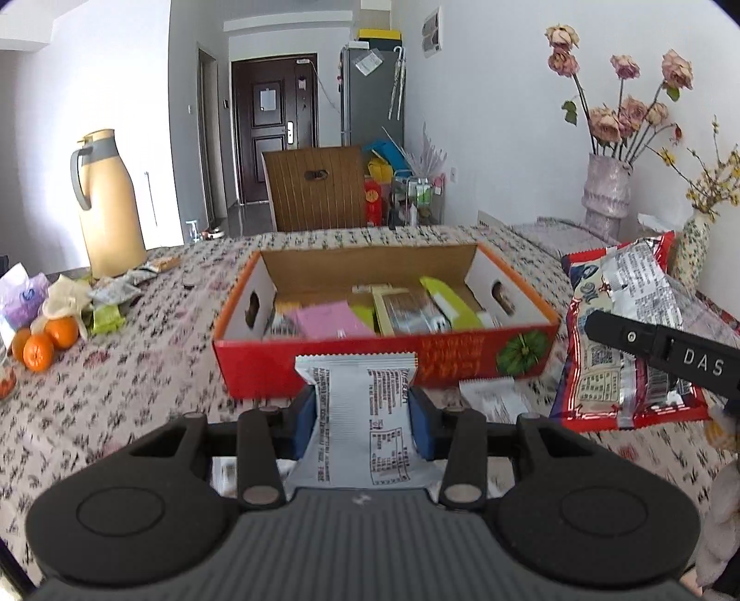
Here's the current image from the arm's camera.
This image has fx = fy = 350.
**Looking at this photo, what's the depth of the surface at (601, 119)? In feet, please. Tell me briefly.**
It's 1.6 feet away.

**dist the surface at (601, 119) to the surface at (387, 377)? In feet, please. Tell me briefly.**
My estimate is 2.4 feet.

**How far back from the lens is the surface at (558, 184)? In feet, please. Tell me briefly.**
Roughly 3.3 feet from the viewpoint.

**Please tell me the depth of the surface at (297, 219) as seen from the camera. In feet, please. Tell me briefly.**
About 4.1 feet from the camera.

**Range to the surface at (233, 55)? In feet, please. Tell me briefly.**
11.3 feet or so.

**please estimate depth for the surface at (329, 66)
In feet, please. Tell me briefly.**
Roughly 12.4 feet.

